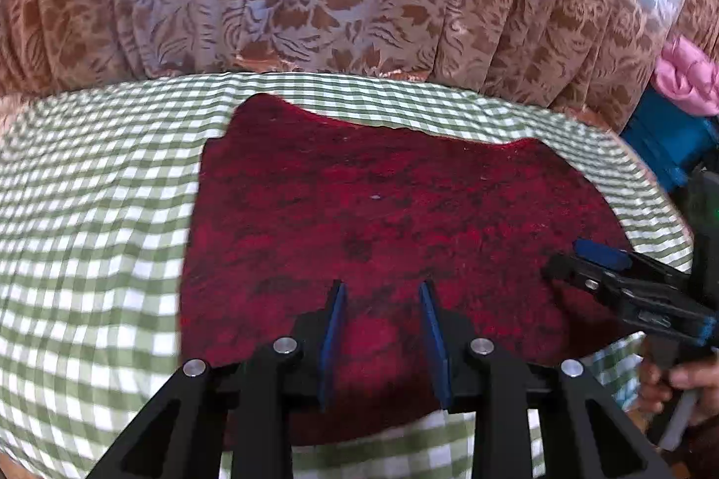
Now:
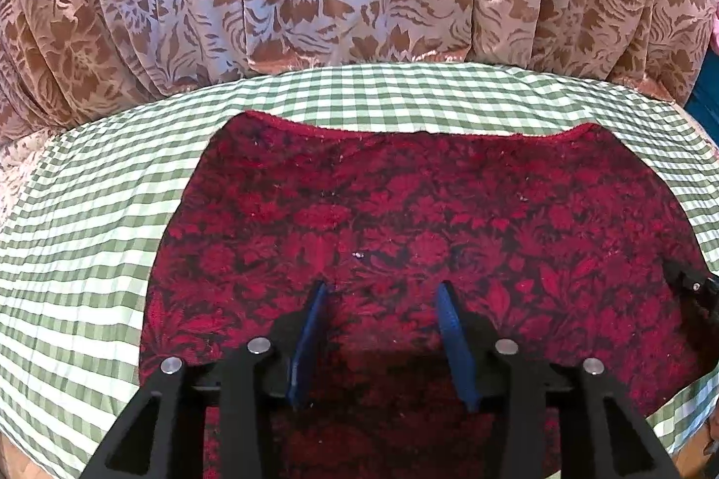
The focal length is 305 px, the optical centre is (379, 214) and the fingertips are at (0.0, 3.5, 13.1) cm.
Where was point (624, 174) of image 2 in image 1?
[564, 184]
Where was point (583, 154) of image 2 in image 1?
[528, 163]
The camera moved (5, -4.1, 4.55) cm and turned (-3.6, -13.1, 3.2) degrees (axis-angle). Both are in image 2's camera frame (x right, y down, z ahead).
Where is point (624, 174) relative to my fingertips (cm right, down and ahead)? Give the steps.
Match in image 1: (564, 184)
Lens distortion: too large to triangulate
Estimated depth ≈ 19.5 cm
Right of the camera ≈ 20.9 cm
Down from the camera ≈ -3.4 cm
Offset = (right, down, depth) − fingertips = (20.9, -3.4, 19.5) − (0.0, 3.5, 13.1) = (20.9, -6.9, 6.4) cm
Between the fingers? no
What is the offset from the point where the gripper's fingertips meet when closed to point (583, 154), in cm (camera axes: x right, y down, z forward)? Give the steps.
Match in image 1: (528, 163)
Lens distortion: too large to triangulate
Estimated depth ≈ 21.2 cm
Right of the camera ≈ 17.2 cm
Down from the camera ≈ -5.1 cm
Offset = (right, down, depth) − fingertips = (17.2, -5.1, 21.2) − (0.0, 3.5, 13.1) = (17.2, -8.6, 8.1) cm
Between the fingers? no
